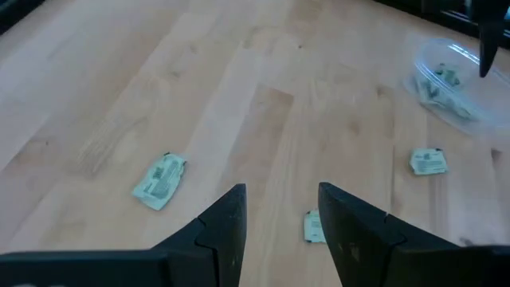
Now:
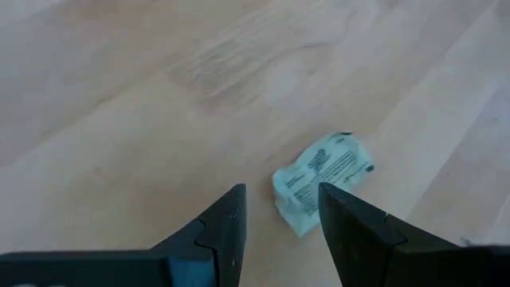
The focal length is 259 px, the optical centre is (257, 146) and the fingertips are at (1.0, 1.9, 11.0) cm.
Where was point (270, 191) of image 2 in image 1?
[136, 198]
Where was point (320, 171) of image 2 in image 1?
[161, 177]
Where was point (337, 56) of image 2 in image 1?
[153, 119]
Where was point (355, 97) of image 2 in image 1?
[168, 134]
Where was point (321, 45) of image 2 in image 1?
[142, 119]
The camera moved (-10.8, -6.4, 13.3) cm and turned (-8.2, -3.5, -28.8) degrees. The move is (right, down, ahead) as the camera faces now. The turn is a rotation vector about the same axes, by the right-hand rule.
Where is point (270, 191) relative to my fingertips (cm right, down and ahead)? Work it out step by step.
Match in image 1: (136, 198)
Lens distortion: small
Corrected for the turn = (136, 198) rotated by (8.2, 3.5, 28.8) degrees = (154, 102)
Shift in x = 154 - 270 = -116 px
Pixels from centre = 154 - 257 = -103 px
Depth = (focal length · move right - pixels from centre · move ahead) / shift = (259 · (-10.8) - (-103) · 13.3) / (-116) = (-2797.2 - (-1369.9)) / (-116) = -1427.3 / (-116) = 12.3 cm
Right of the camera = (x - centre x) · depth / focal length = (270 - 257) · 12.3 / 259 = 0.6 cm
Down from the camera = (y - centre y) · depth / focal length = (191 - 146) · 12.3 / 259 = 2.1 cm
Offset = (right, down, depth) - fingertips = (0.6, 2.1, 12.3) - (1.0, 1.9, 11.0) = (-0.4, 0.2, 1.3) cm
If I closed now, would that point be between the fingertips? maybe
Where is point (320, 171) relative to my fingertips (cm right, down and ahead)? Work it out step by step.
Match in image 1: (161, 177)
Lens distortion: small
Corrected for the turn = (161, 177) rotated by (8.2, 3.5, 28.8) degrees = (184, 96)
Shift in x = 184 - 320 = -136 px
Pixels from centre = 184 - 257 = -73 px
Depth = (focal length · move right - pixels from centre · move ahead) / shift = (259 · (-10.8) - (-73) · 13.3) / (-136) = (-2797.2 - (-970.9)) / (-136) = -1826.3 / (-136) = 13.4 cm
Right of the camera = (x - centre x) · depth / focal length = (320 - 257) · 13.4 / 259 = 3.3 cm
Down from the camera = (y - centre y) · depth / focal length = (171 - 146) · 13.4 / 259 = 1.3 cm
Offset = (right, down, depth) - fingertips = (3.3, 1.3, 13.4) - (1.0, 1.9, 11.0) = (2.3, -0.6, 2.4) cm
If I closed now, would that point be between the fingertips? no
